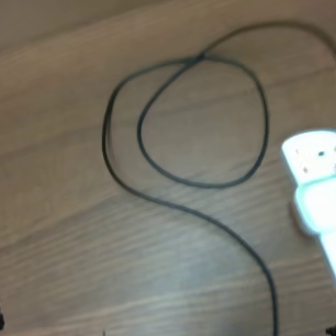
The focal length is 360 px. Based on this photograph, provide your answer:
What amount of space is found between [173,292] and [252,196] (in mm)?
139

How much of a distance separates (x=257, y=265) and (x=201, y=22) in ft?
1.061

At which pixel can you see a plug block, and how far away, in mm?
(321, 206), 338 mm

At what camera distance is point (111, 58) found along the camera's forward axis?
486 millimetres

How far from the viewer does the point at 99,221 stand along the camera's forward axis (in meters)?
0.419

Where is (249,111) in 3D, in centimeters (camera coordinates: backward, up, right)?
(-43.6, 6.9, 10.0)

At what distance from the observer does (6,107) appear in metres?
0.485

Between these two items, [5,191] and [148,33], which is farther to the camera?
[148,33]

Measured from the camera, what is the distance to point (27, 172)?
0.451 metres

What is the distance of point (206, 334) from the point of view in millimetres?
367

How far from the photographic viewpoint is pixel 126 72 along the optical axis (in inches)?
18.76

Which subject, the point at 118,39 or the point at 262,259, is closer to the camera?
the point at 262,259

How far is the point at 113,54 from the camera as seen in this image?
0.488m

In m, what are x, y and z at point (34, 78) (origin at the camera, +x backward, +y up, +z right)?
(-0.493, 0.124, -0.184)

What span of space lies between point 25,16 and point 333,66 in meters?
0.403

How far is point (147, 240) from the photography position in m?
0.405

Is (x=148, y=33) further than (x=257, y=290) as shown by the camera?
Yes

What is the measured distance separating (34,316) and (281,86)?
1.304 feet
